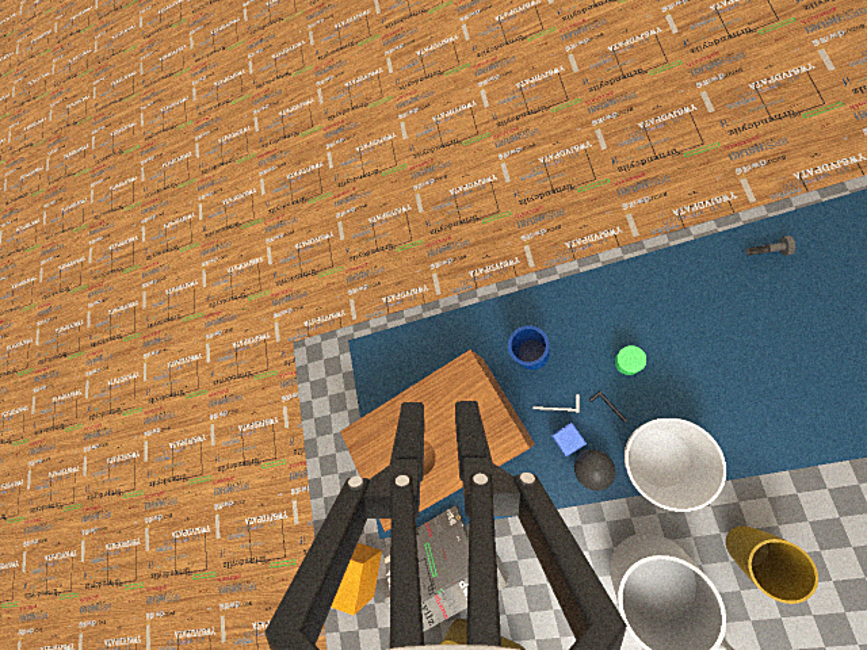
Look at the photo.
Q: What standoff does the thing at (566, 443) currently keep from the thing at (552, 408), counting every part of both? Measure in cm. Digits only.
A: 1.1
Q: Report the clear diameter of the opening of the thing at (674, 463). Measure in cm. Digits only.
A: 7.5
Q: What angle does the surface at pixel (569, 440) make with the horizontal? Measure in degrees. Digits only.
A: 0
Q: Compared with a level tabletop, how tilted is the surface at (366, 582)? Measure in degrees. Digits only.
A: 90
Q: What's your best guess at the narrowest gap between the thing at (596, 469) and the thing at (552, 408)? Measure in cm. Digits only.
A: 4.1
